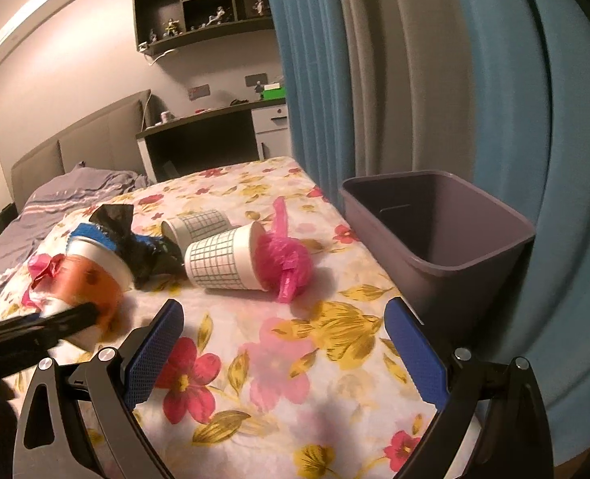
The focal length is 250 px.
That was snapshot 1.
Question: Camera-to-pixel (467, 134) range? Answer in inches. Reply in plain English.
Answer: Pixel (467, 134) has a depth from the camera of 12.3 in.

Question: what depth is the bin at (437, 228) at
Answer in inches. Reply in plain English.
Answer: The distance from the camera to the bin at (437, 228) is 16.3 in.

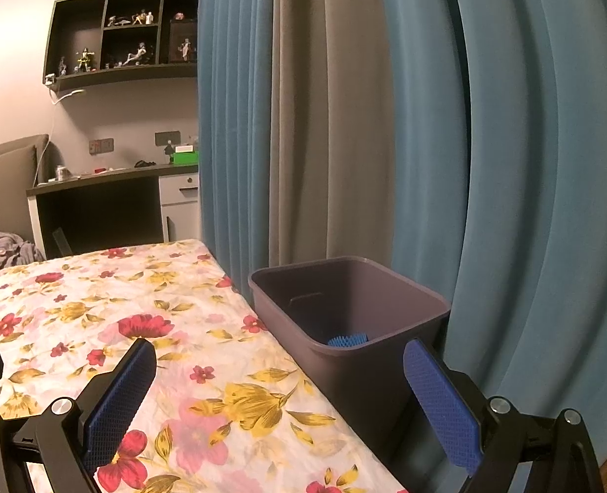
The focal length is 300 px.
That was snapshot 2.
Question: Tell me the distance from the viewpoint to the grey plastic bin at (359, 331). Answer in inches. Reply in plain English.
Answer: From the lens, the grey plastic bin at (359, 331) is about 21.9 in away.

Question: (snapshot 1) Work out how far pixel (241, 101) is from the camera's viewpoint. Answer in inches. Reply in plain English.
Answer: The estimated depth of pixel (241, 101) from the camera is 65.0 in.

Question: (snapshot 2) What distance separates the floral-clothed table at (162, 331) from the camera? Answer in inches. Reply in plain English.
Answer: Measured from the camera, the floral-clothed table at (162, 331) is 14.2 in away.

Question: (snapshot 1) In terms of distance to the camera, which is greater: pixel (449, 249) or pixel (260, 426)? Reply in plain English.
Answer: Depth comparison of pixel (449, 249) and pixel (260, 426): the farther is pixel (449, 249).

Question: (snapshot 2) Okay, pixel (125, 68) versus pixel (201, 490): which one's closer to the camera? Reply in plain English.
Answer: Of pixel (125, 68) and pixel (201, 490), the one in front from the camera's view is pixel (201, 490).

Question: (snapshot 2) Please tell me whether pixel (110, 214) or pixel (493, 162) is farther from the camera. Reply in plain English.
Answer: Between pixel (110, 214) and pixel (493, 162), the object deeper in the scene is pixel (110, 214).

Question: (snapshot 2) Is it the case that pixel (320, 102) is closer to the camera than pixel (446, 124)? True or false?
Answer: False

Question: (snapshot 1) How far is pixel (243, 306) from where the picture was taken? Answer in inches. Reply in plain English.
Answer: Pixel (243, 306) appears at a camera distance of 8.7 in.

